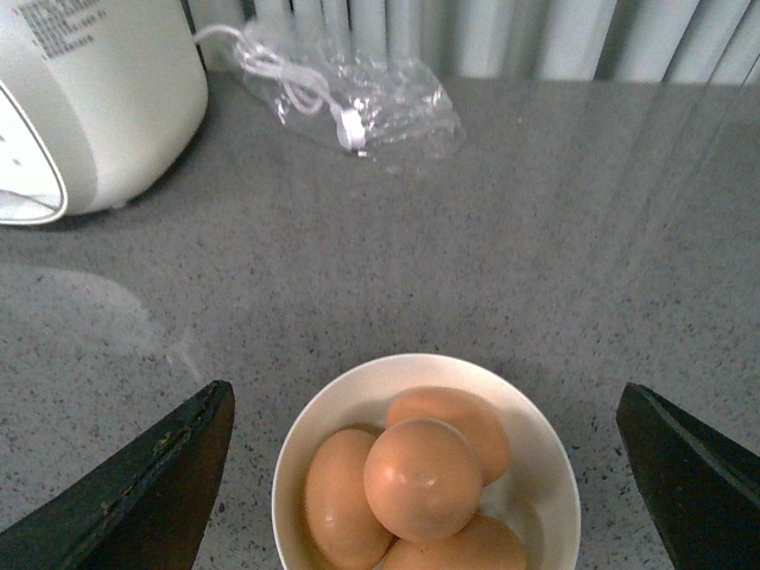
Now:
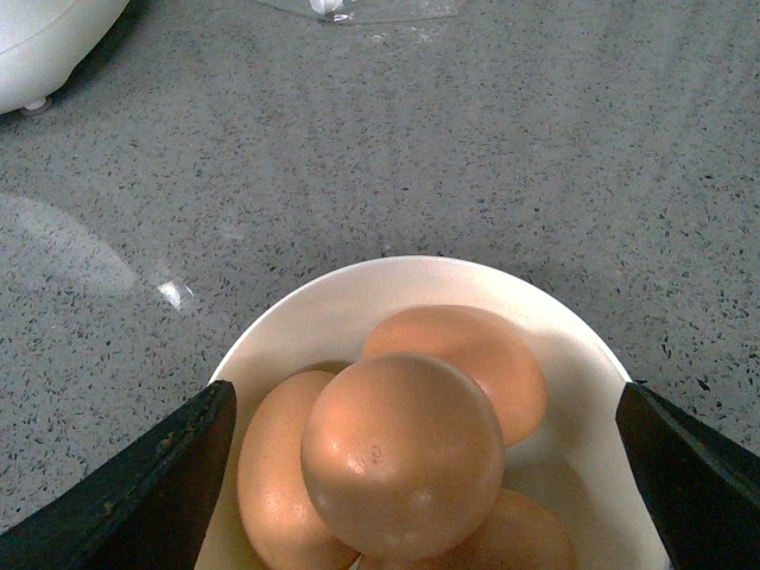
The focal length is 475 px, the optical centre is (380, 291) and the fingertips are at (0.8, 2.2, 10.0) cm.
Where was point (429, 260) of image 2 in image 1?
[433, 356]
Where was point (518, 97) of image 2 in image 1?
[495, 229]
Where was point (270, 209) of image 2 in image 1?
[308, 304]
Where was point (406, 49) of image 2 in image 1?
[412, 183]
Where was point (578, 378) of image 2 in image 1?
[530, 442]
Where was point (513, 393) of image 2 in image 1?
[488, 447]
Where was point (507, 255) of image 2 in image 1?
[485, 351]
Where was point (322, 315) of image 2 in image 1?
[358, 391]
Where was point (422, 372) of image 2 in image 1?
[438, 431]
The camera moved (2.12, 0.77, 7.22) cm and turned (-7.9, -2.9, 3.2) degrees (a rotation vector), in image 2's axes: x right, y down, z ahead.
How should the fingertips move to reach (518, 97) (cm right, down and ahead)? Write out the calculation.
Match in image 1: (495, 229)
Lens distortion: small
With the camera's turn undone = (495, 229) rotated by (7.9, 2.9, -3.2) degrees = (519, 152)
Shift in y = 152 - 97 = 55 px
Pixels from centre = 152 - 291 = -139 px
Depth = (focal length * move down - pixels from centre * move ahead) / shift = (475 * 0.77 - (-139) * 7.22) / 55 = (365.75 - (-1003.58)) / 55 = 1369.33 / 55 = 24.9 cm
Right of the camera = (x - centre x) * depth / focal length = (518 - 380) * 24.9 / 475 = 7.2 cm
Down from the camera = (y - centre y) * depth / focal length = (97 - 291) * 24.9 / 475 = -10.2 cm
From the fingertips = (right, down, depth) - fingertips = (7.2, -10.2, 24.9) - (0.8, 2.2, 10.0) = (6.4, -12.4, 14.9) cm
Is that point where the fingertips would close? no
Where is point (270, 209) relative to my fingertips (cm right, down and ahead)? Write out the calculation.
Match in image 1: (308, 304)
Lens distortion: small
With the camera's turn undone = (308, 304) rotated by (7.9, 2.9, -3.2) degrees = (331, 242)
Shift in x = 331 - 270 = 61 px
Pixels from centre = 331 - 380 = -49 px
Depth = (focal length * move right - pixels from centre * move ahead) / shift = (475 * 2.12 - (-49) * 7.22) / 61 = (1007 - (-353.78)) / 61 = 1360.78 / 61 = 22.3 cm
Right of the camera = (x - centre x) * depth / focal length = (270 - 380) * 22.3 / 475 = -5.2 cm
Down from the camera = (y - centre y) * depth / focal length = (209 - 291) * 22.3 / 475 = -3.8 cm
From the fingertips = (right, down, depth) - fingertips = (-5.2, -3.8, 22.3) - (0.8, 2.2, 10.0) = (-6.0, -6.0, 12.3) cm
Is that point where the fingertips would close? no
